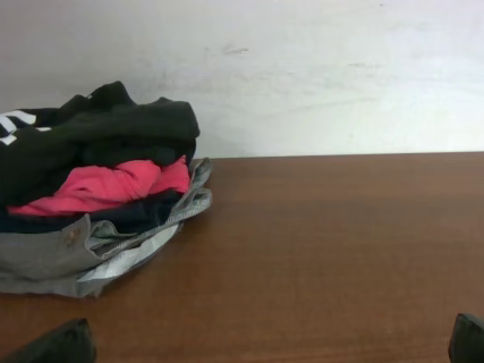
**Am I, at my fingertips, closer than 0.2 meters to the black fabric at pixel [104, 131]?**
No

